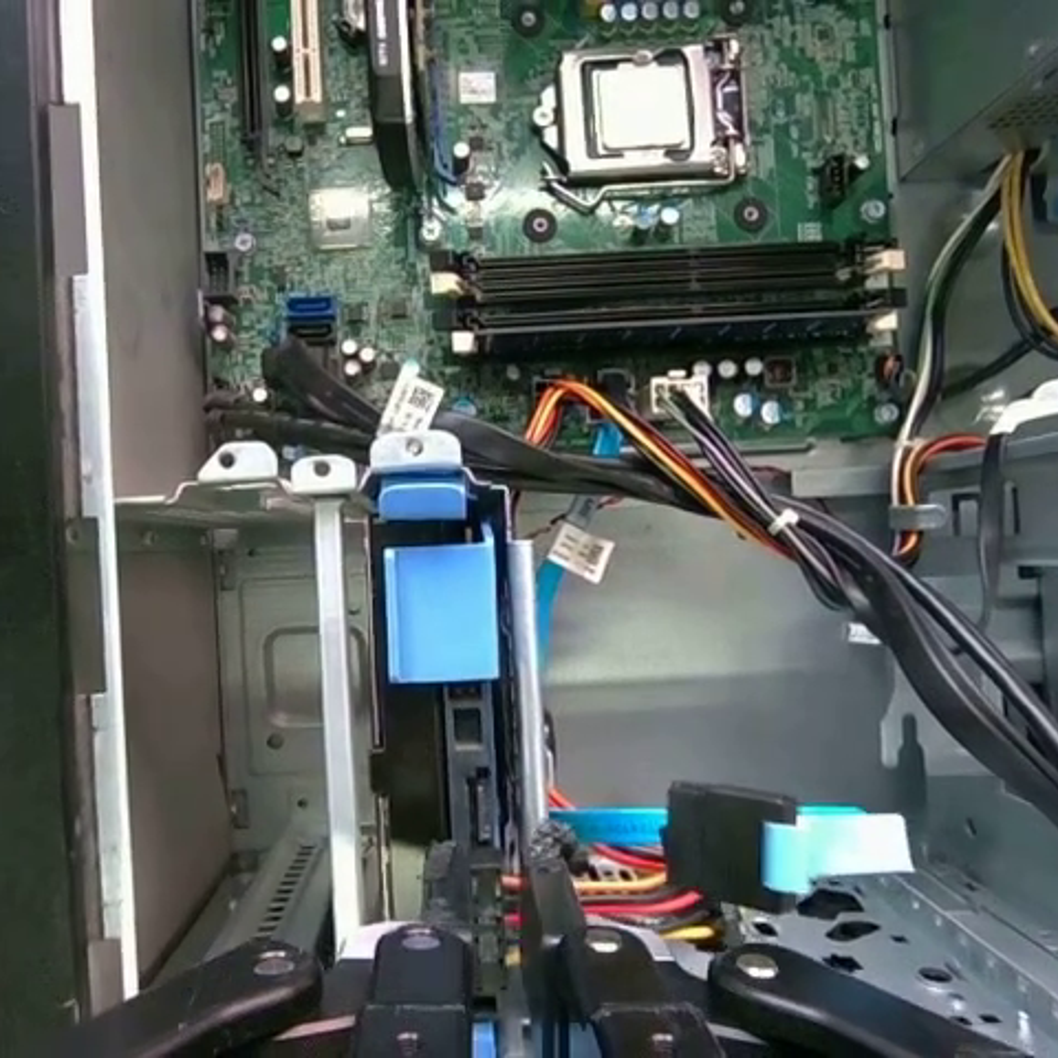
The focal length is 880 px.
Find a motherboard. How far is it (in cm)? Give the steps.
Location: (503, 197)
Edges: (203, 223), (889, 223)
Size in the image = 889 - 203 = 686 px
Real size ~ 24.2 cm
Distance = focal length * real size / size in the image = 880 * 24.2 / 686 = 31.0 cm
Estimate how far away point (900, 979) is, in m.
0.22
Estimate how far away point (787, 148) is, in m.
0.31
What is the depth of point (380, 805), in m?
0.17
